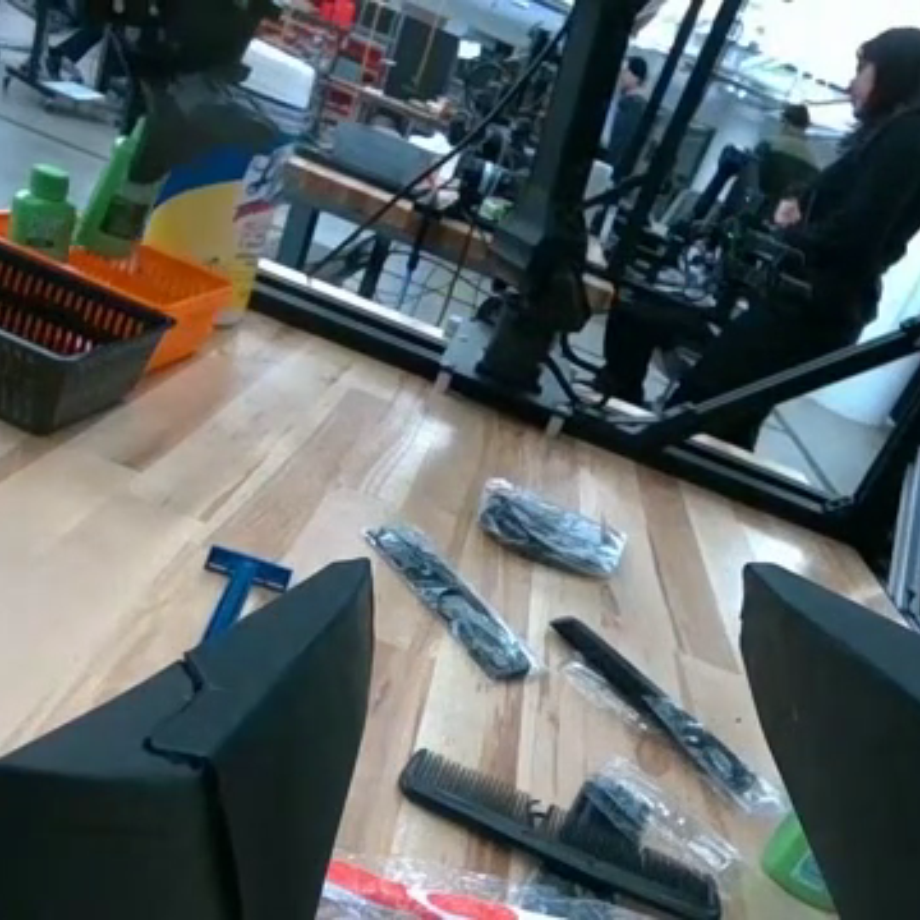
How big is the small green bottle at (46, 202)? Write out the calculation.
Actual size ≈ 5.1 cm
Edges: (36, 248), (55, 168)
Size in pixels = √((55 - 36)² + (248 - 168)²) = 82 px
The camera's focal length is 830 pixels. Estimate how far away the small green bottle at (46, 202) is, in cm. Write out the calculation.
Depth = focal length · actual size / size in pixels = 830 · 5.1 / 82 = 51.6 cm
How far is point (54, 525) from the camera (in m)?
0.377
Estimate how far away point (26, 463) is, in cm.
41.1
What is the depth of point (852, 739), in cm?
7.9
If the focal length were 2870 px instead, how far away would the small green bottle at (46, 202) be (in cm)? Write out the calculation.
Depth = focal length · actual size / size in pixels = 2870 · 5.1 / 82 = 178.5 cm
